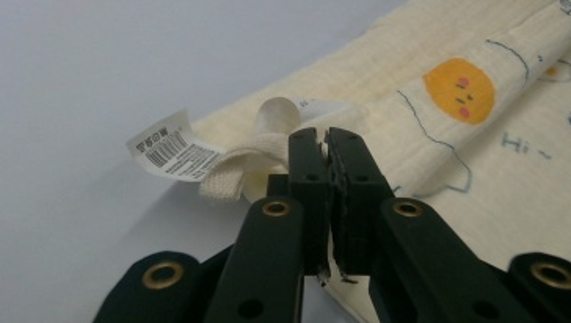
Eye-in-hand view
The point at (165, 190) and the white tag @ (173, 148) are 22 mm apart.
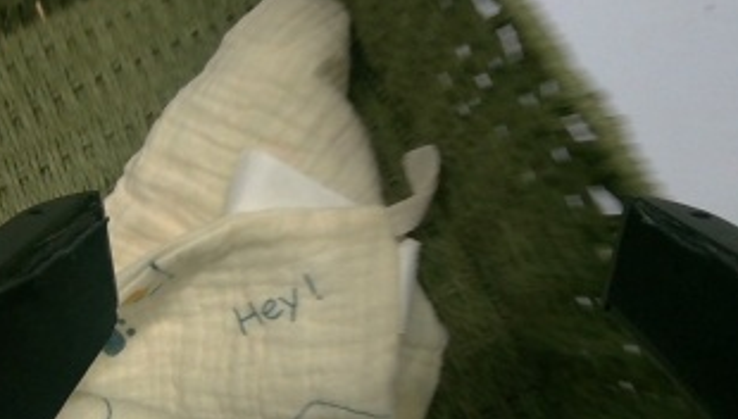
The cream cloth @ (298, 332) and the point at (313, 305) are 11 mm apart.
